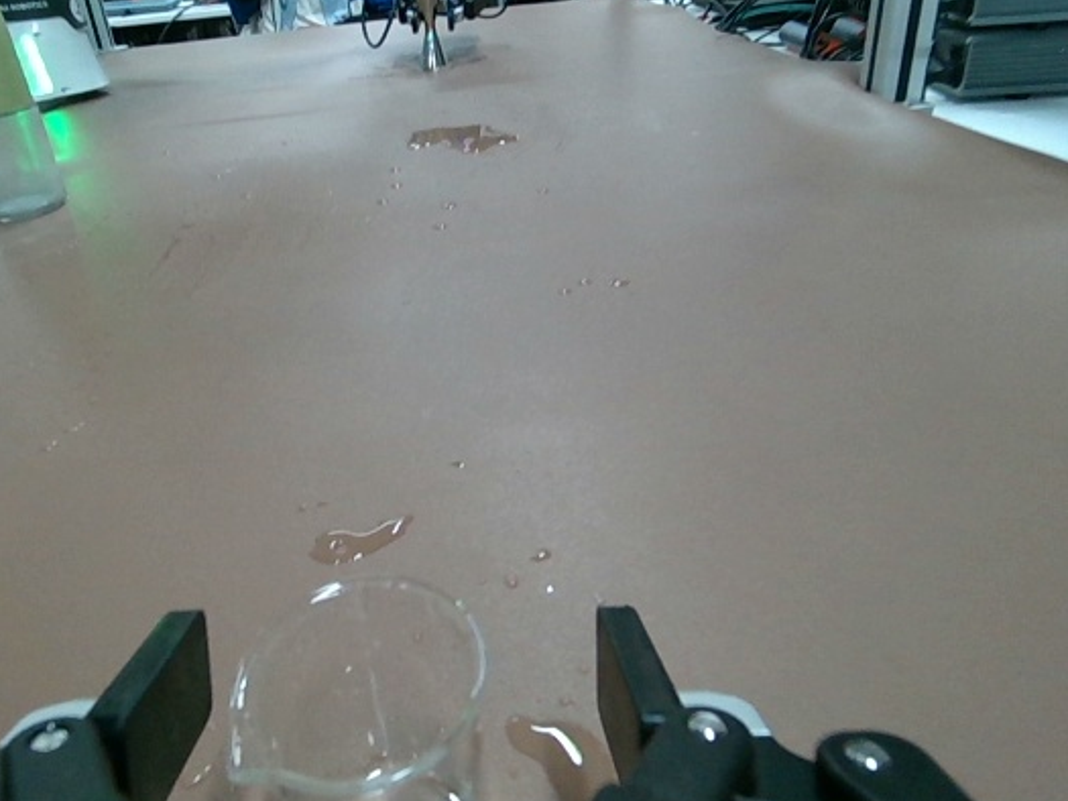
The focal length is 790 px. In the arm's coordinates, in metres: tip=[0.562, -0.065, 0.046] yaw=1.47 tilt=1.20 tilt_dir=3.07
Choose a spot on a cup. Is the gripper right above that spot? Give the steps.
Cup: at (354, 704)
Going straight down, the gripper lands at: (431, 791)
Error right in the picture ≈ -0.022 m
Error up in the picture ≈ 0.028 m
Picture right, in the arm's axes = (cos(yaw), sin(yaw)) = (cos(1.47), sin(1.47)) = (0.101, 0.995)
Picture up, in the arm's axes = (-sin(yaw), cos(yaw)) = (-0.995, 0.101)
Move = error right × picture right + error up × picture up = -0.022 × (0.101, 0.995) + 0.028 × (-0.995, 0.101) = (-0.030, -0.019) m
Target = tip + move = (0.562, -0.065) + (-0.030, -0.019) = (0.532, -0.084) m
Distance to move = √((-0.030)² + (-0.019)²) = 0.036 m
Lined up (within 0.02 m)? 0.036 ≥ 0.02, so no
